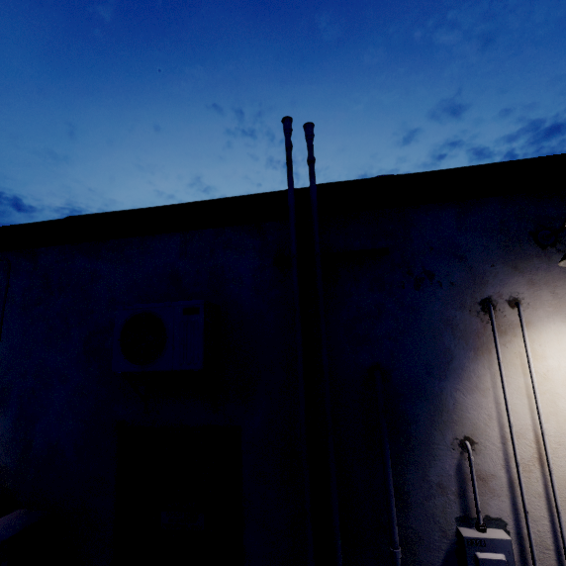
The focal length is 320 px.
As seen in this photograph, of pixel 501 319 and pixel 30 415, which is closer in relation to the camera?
pixel 501 319

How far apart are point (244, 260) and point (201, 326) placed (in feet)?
2.58

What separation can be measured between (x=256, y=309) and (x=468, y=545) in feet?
7.35

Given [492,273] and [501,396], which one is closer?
[501,396]

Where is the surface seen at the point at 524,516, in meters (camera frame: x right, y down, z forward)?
(1.65, 1.59, 2.18)

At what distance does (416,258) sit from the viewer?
2.69m

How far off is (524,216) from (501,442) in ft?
5.80

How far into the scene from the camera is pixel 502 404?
7.79 ft

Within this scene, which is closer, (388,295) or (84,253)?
(388,295)

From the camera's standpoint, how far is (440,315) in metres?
2.57

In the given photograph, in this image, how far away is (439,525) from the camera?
2286mm

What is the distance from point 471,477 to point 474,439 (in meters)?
0.25

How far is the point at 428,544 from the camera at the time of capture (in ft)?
7.46

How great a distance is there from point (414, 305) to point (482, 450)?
45.2 inches

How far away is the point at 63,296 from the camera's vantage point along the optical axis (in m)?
3.19

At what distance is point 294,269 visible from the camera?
271 cm

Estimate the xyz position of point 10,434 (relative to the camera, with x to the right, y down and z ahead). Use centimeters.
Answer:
(-263, 146, 299)

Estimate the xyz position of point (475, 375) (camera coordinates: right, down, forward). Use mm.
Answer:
(1468, 706, 2441)

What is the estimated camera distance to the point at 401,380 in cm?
252

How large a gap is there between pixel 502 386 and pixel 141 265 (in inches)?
128

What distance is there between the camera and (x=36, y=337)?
10.3 feet
